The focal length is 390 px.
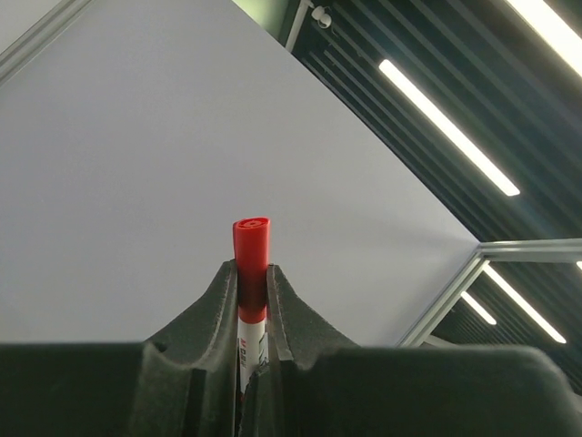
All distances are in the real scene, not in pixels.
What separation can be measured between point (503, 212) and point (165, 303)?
104.40 inches

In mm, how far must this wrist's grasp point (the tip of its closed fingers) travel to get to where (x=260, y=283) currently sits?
18

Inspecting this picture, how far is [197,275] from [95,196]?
270 millimetres

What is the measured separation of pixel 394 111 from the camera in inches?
111.48

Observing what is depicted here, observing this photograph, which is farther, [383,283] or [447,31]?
[447,31]

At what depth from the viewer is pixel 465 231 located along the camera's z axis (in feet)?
3.055

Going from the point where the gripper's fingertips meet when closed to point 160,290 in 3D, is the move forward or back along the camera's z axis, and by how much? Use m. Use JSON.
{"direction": "forward", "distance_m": 0.646}

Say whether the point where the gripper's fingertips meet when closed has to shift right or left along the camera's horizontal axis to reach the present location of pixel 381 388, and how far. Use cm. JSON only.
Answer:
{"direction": "right", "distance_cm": 2.1}

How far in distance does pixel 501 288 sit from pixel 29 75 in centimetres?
387.6

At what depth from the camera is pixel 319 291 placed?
855 millimetres

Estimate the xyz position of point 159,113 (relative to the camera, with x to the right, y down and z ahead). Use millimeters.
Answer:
(-286, -228, 828)

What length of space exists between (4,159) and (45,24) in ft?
0.971

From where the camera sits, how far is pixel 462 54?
2.110 metres

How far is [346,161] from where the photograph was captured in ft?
2.935

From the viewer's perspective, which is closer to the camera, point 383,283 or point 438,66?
point 383,283

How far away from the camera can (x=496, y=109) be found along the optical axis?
221.5 cm

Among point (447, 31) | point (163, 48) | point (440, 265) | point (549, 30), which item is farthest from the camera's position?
point (447, 31)

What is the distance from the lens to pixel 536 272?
319.9cm

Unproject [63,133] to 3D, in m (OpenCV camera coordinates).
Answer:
(-0.481, -0.180, 0.787)

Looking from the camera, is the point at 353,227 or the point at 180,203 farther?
the point at 353,227

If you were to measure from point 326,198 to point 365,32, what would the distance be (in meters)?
1.923

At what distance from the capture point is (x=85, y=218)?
77.9 cm

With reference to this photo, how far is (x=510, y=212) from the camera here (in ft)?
8.990

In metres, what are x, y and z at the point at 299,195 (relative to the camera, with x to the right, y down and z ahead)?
(0.017, -0.051, 0.868)

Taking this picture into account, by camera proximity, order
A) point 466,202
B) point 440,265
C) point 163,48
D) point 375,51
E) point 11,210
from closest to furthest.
point 11,210, point 163,48, point 440,265, point 375,51, point 466,202

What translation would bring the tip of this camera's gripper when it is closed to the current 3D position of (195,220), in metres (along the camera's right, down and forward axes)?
(-0.192, -0.015, 0.673)

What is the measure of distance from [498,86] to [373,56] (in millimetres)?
798
